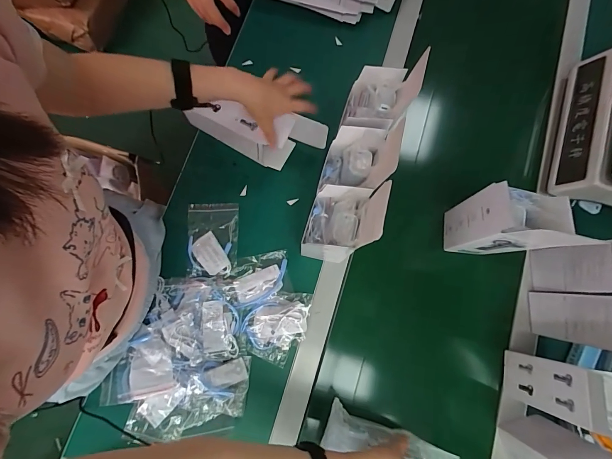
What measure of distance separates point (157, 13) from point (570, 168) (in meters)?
1.558

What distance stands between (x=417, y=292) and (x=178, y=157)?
803 mm

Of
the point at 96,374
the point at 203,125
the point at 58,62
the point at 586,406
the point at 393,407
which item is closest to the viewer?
the point at 58,62

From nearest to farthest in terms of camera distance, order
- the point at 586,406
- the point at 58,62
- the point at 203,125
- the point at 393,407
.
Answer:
the point at 58,62 → the point at 586,406 → the point at 203,125 → the point at 393,407

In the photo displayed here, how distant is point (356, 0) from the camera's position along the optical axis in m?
0.635

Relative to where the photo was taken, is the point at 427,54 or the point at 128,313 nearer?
the point at 427,54

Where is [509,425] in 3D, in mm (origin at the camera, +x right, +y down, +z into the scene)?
(320, 309, 505)

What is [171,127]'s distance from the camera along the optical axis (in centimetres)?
95.8

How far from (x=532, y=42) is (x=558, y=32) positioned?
1.72 inches

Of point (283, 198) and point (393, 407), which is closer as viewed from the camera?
point (283, 198)

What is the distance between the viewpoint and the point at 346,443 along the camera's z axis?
0.458 metres

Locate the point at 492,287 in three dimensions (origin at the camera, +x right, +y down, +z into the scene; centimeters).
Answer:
(40.9, 12.7, 70.5)

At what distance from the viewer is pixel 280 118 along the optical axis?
515 millimetres

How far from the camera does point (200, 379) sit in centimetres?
48.5

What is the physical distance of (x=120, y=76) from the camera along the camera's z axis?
0.387 meters

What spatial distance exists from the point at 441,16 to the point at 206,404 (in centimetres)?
88.3

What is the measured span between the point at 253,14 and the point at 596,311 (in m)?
0.789

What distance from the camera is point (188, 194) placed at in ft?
1.895

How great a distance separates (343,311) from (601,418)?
0.516 metres

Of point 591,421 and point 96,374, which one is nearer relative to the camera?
point 591,421

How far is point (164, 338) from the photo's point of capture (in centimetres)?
50.3

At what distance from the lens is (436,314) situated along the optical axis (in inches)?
29.77

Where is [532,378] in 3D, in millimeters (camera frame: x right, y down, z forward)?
(337, 222, 477)
